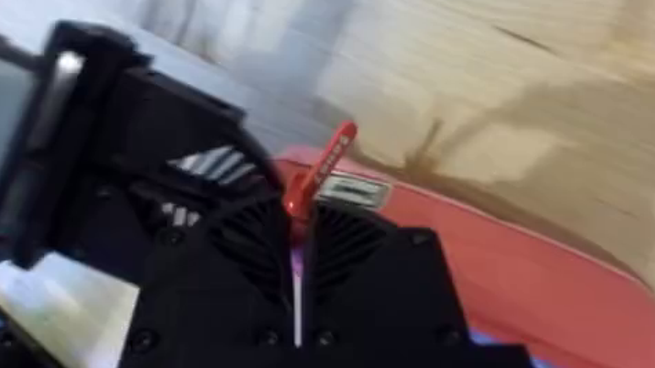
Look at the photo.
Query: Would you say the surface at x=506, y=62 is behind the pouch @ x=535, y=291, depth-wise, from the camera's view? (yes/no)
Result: Yes
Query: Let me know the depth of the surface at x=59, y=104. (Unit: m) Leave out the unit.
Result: 0.181
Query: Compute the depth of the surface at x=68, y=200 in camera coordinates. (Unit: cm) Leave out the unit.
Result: 20.0
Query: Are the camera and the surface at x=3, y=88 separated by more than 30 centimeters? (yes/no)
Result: No
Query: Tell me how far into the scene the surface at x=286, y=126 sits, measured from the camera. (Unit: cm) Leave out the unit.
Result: 33.2
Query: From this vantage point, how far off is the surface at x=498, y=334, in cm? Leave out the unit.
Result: 21.4
